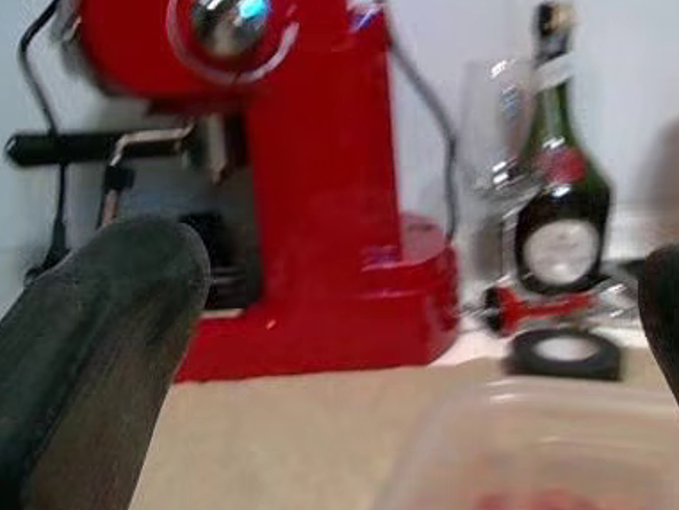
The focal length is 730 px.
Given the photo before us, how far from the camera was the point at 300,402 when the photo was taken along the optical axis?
0.45 metres

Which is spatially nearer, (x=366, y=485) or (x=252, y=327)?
(x=366, y=485)

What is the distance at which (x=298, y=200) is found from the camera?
1.542 ft

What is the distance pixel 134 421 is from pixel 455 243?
21.85 inches

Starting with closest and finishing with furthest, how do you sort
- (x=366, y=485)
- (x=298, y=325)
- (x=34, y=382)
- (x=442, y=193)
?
(x=34, y=382) → (x=366, y=485) → (x=298, y=325) → (x=442, y=193)

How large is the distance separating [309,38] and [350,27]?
0.03 meters

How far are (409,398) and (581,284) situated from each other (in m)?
0.21

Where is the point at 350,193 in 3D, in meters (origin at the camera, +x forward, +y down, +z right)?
(0.472, -0.040, 0.007)

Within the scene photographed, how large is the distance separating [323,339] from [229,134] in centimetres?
15.9

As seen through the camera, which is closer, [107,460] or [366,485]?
[107,460]

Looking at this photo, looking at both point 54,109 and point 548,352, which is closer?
point 548,352

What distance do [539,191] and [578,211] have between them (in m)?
0.04

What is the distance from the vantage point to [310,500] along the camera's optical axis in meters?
0.35

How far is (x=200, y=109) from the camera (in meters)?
0.47

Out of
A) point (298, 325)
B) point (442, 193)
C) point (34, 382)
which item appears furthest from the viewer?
point (442, 193)

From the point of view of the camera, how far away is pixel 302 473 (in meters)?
0.37

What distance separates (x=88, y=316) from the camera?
7.1 centimetres

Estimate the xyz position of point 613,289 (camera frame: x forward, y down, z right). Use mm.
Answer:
(575, 28, 218)

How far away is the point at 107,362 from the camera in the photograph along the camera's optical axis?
70 millimetres

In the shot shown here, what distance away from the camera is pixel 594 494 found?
31.7 cm

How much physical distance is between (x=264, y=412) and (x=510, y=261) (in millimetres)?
252

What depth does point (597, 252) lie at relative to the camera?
585 millimetres

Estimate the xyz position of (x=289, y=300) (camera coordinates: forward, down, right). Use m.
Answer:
(0.482, 0.029, -0.033)
